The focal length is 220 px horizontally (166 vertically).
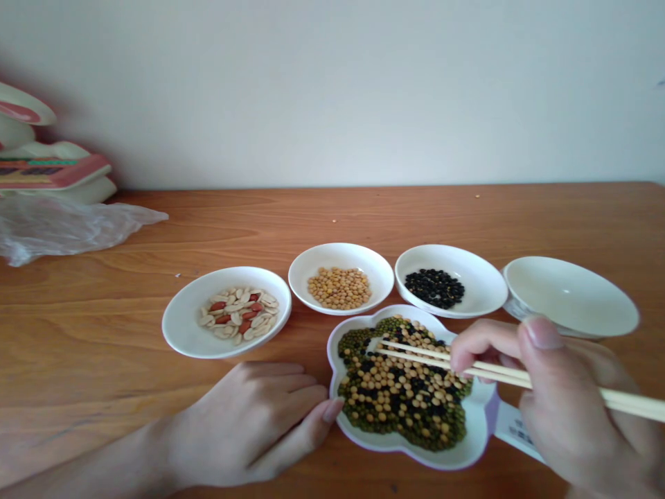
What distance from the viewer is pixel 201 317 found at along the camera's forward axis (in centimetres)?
23.4

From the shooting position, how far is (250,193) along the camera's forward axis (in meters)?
0.453

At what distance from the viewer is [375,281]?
0.274 m

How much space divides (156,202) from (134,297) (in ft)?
0.893

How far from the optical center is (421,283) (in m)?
0.283

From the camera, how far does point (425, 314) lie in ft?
0.744

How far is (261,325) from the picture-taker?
0.776 ft

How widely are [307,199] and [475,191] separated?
1.230 feet

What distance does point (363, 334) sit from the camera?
0.773ft

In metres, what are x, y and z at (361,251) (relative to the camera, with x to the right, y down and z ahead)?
(0.037, 0.003, 0.271)

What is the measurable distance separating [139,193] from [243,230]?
29.5 centimetres

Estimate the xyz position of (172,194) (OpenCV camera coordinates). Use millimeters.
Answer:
(-336, -153, 450)

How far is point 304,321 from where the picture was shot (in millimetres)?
257

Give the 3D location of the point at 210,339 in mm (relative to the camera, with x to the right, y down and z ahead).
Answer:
(-127, 125, 222)

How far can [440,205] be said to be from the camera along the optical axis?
1.438 ft
